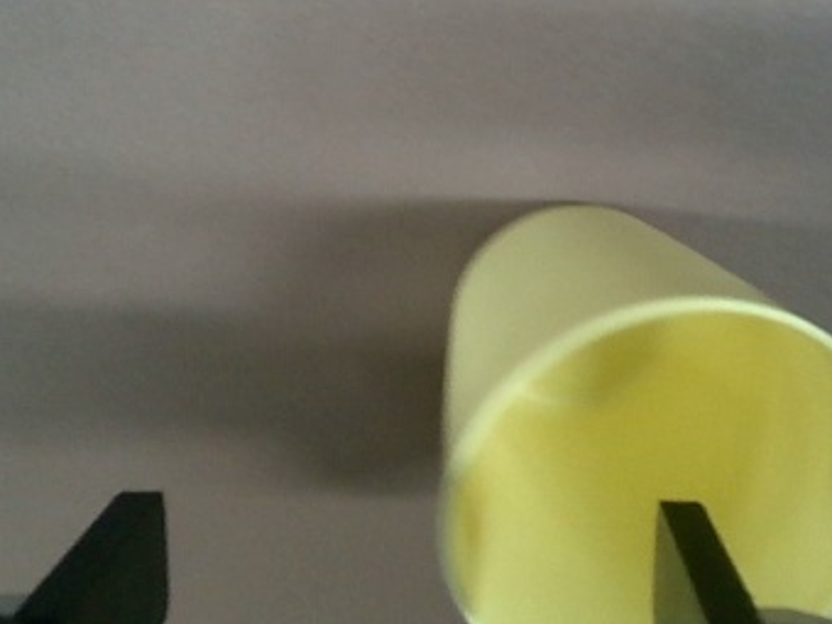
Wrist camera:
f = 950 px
can u tell if the cup is left or right of gripper
That's right.

wrist view, how much up or down to line the jaws with the cup?
Should be 0.5 inches up.

Distance from the jaw tips to the cup along the approach axis?
About 2.7 inches, forward only.

